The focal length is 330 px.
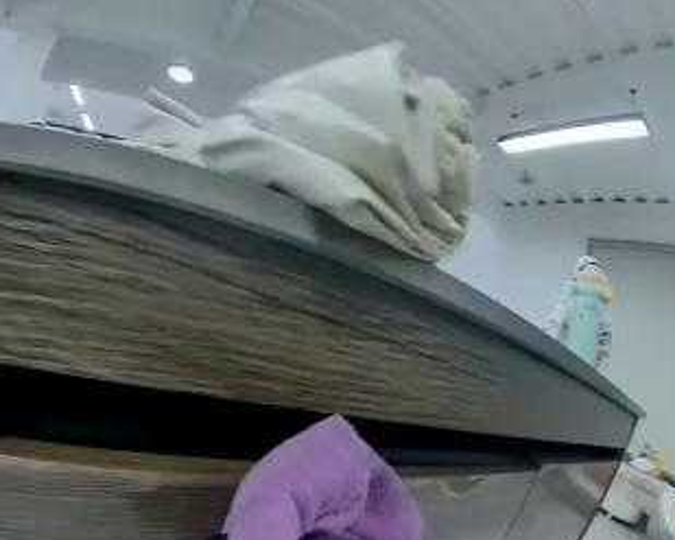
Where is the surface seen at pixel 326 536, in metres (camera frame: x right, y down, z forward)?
(0.001, 0.077, 0.077)

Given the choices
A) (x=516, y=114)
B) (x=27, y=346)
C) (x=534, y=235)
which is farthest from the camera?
(x=534, y=235)

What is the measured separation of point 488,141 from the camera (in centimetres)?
327.7

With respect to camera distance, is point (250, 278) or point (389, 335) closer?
point (250, 278)

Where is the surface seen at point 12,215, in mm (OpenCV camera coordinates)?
(-80, -21, 62)

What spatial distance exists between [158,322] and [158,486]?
0.055 metres

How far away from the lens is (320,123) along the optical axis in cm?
10.0

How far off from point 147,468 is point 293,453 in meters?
0.049

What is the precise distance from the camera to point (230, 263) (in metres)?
0.094

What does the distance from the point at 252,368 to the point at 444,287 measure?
0.263 ft

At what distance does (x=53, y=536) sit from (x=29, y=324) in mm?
75

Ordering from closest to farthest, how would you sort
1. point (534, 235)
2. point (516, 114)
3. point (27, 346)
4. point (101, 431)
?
point (27, 346)
point (101, 431)
point (516, 114)
point (534, 235)

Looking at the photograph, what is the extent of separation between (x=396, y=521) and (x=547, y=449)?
0.773 feet

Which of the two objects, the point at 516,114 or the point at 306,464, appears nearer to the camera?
the point at 306,464

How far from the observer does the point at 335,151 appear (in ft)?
0.324

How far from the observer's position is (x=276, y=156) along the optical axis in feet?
0.325

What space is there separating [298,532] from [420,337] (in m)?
0.087

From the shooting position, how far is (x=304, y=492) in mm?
81

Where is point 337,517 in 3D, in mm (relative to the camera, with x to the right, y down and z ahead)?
(4, 76, 86)

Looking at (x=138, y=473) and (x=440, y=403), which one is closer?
(x=138, y=473)

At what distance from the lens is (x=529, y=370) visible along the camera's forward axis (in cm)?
18.7

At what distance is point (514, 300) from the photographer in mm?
4206

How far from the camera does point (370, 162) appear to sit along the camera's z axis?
0.323 ft
